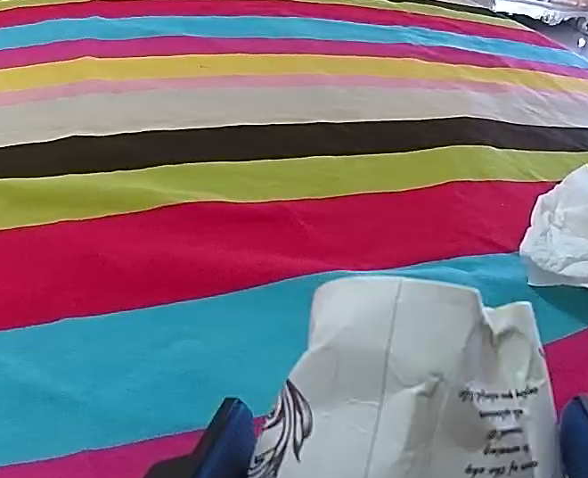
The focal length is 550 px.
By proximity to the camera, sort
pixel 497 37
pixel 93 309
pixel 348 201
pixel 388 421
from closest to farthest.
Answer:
1. pixel 388 421
2. pixel 93 309
3. pixel 348 201
4. pixel 497 37

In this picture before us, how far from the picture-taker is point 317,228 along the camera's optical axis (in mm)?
292

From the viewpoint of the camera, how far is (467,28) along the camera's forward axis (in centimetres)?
68.0

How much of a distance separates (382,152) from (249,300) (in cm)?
16.9

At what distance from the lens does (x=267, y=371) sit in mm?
216

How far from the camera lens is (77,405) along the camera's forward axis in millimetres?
191

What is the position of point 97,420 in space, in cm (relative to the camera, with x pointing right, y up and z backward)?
(-7.5, -6.5, -18.8)

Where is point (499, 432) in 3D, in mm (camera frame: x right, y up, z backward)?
(38, -37, -94)

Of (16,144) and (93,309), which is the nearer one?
(93,309)

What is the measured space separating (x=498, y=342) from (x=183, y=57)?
41.3 cm

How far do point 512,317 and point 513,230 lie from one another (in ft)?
0.75

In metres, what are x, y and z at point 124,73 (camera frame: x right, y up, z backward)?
(-0.139, 0.130, -0.412)

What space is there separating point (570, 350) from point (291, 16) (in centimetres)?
47.2

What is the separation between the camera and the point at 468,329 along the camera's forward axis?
3.86 inches

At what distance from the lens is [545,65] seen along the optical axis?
0.63 meters

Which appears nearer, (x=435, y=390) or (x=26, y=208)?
(x=435, y=390)

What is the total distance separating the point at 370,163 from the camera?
1.159 ft

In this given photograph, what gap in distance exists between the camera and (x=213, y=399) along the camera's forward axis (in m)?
0.20

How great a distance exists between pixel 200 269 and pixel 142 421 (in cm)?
8.5

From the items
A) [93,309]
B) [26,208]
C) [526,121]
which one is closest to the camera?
[93,309]

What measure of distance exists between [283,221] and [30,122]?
0.20 meters

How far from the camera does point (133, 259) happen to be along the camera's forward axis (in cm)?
25.5

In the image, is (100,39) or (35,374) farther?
(100,39)
